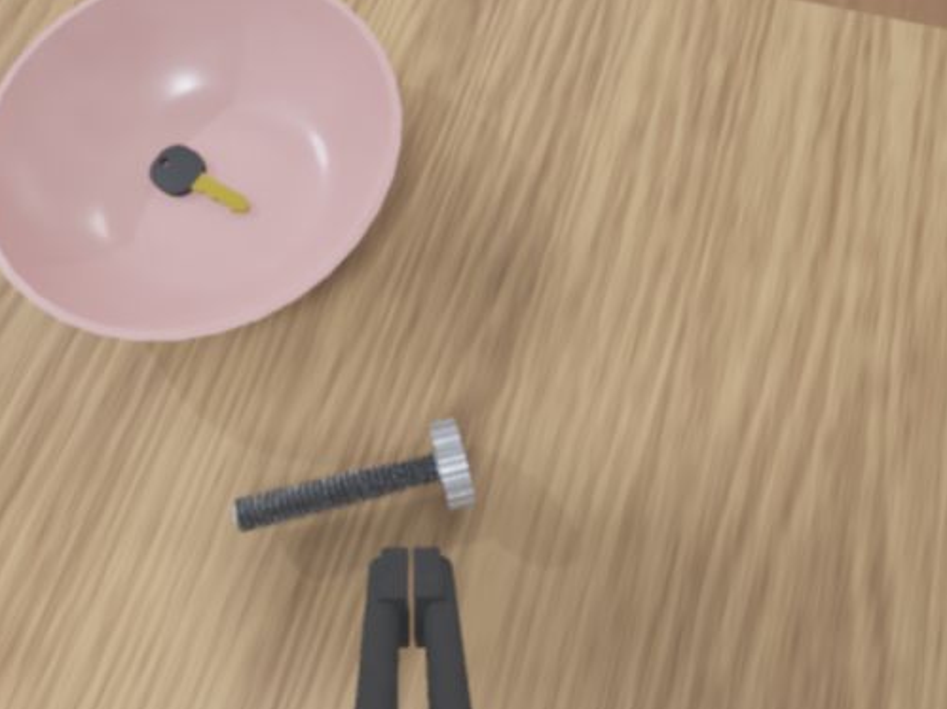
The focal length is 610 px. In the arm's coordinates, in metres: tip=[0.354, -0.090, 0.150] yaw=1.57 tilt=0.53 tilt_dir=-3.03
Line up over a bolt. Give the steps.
Bolt: pixel (363, 484)
Spot straight below the gripper: (422, 560)
Error right in the image: about -0.018 m
Error up in the image: about 0.023 m
Image right, in the arm's axes = (cos(yaw), sin(yaw)) = (cos(1.57), sin(1.57)) = (0.001, 1.000)
Image up, in the arm's axes = (-sin(yaw), cos(yaw)) = (-1.000, 0.001)
Move = error right * image right + error up * image up = -0.018 * (0.001, 1.000) + 0.023 * (-1.000, 0.001) = (-0.023, -0.018) m
Goal = tip + move = (0.354, -0.090) + (-0.023, -0.018) = (0.331, -0.108) m
Distance to move = sqrt((-0.023)^2 + (-0.018)^2) = 0.029 m
Already lined up (within 0.02 m)? 0.029 >= 0.02, so no
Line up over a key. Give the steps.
Key: pixel (192, 177)
Spot straight below the gripper: (422, 560)
Error right in the image: about -0.088 m
Error up in the image: about 0.145 m
Image right, in the arm's axes = (cos(yaw), sin(yaw)) = (cos(1.57), sin(1.57)) = (0.001, 1.000)
Image up, in the arm's axes = (-sin(yaw), cos(yaw)) = (-1.000, 0.001)
Move = error right * image right + error up * image up = -0.088 * (0.001, 1.000) + 0.145 * (-1.000, 0.001) = (-0.145, -0.088) m
Goal = tip + move = (0.354, -0.090) + (-0.145, -0.088) = (0.209, -0.178) m
Distance to move = sqrt((-0.145)^2 + (-0.088)^2) = 0.170 m
Already lined up (within 0.02 m)? 0.170 >= 0.02, so no
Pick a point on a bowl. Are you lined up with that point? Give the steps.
Bowl: pixel (211, 91)
Spot straight below the gripper: (422, 560)
Error right in the image: about -0.084 m
Error up in the image: about 0.185 m
Image right, in the arm's axes = (cos(yaw), sin(yaw)) = (cos(1.57), sin(1.57)) = (0.001, 1.000)
Image up, in the arm's axes = (-sin(yaw), cos(yaw)) = (-1.000, 0.001)
Move = error right * image right + error up * image up = -0.084 * (0.001, 1.000) + 0.185 * (-1.000, 0.001) = (-0.185, -0.084) m
Goal = tip + move = (0.354, -0.090) + (-0.185, -0.084) = (0.169, -0.174) m
Distance to move = sqrt((-0.185)^2 + (-0.084)^2) = 0.203 m
Lined up (within 0.02 m)? 0.203 >= 0.02, so no
